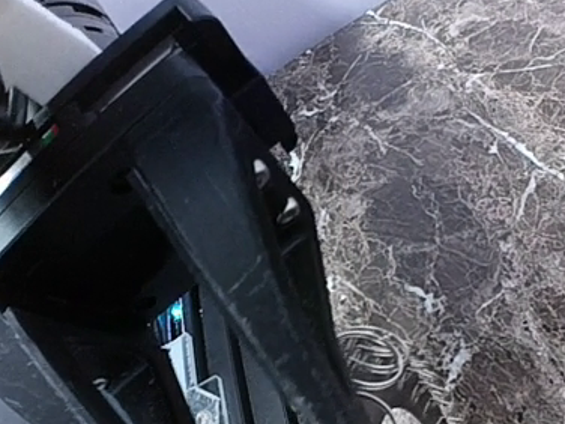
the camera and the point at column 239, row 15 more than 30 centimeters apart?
Yes.

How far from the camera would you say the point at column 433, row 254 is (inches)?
Around 12 inches.

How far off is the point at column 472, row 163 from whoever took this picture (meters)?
Around 0.33 meters.

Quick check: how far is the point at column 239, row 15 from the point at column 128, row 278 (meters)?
Around 0.51 meters.

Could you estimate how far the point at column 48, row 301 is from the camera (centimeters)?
Around 11 centimeters.

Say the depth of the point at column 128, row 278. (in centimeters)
Around 13 centimeters.

